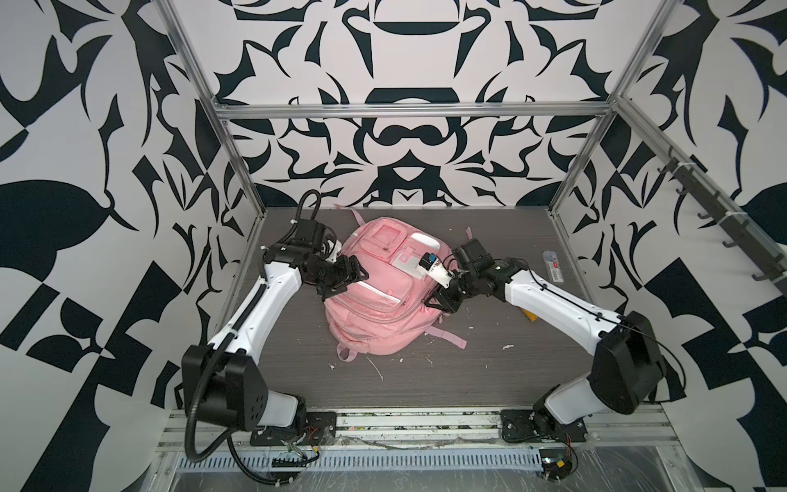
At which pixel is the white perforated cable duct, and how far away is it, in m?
(403, 458), 0.720 m
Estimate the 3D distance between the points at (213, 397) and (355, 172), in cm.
87.6
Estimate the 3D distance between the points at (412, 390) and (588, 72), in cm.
102.0
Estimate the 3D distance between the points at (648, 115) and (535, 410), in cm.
81.7
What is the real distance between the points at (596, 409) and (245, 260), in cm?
110.8
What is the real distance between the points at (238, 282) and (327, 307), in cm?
41.4
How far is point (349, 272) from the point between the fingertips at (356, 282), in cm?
10.1
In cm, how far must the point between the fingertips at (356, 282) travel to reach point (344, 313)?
10.9
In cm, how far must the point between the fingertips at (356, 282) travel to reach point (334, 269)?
11.4
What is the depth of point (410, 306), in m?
0.858
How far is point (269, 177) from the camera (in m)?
1.171
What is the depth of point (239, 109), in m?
0.960
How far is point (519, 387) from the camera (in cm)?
82.8
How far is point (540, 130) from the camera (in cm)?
104.1
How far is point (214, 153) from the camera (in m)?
1.007
